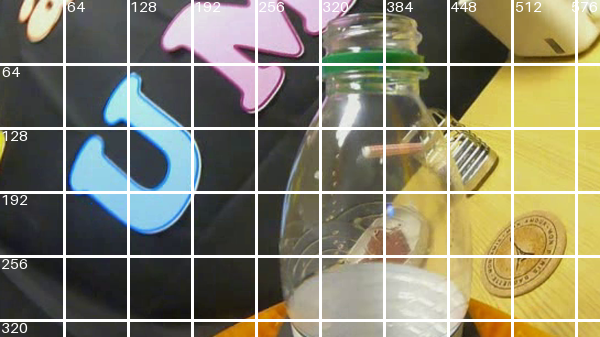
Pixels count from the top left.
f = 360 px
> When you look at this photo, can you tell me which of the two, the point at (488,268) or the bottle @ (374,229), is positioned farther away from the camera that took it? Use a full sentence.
When the point at (488,268) and the bottle @ (374,229) are compared by camera distance, the farther is the point at (488,268).
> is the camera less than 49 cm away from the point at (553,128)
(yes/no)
yes
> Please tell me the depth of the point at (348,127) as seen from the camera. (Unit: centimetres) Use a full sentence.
The image puts the point at (348,127) at a depth of 10 cm.
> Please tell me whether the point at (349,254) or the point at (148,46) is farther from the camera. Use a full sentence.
When the point at (349,254) and the point at (148,46) are compared by camera distance, the farther is the point at (148,46).
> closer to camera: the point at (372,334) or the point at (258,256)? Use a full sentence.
Comparing how far the point at (372,334) and the point at (258,256) are from the camera, the nearer is the point at (372,334).
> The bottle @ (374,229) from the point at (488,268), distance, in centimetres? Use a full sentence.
distance from the bottle @ (374,229) to the point at (488,268) is roughly 28 cm
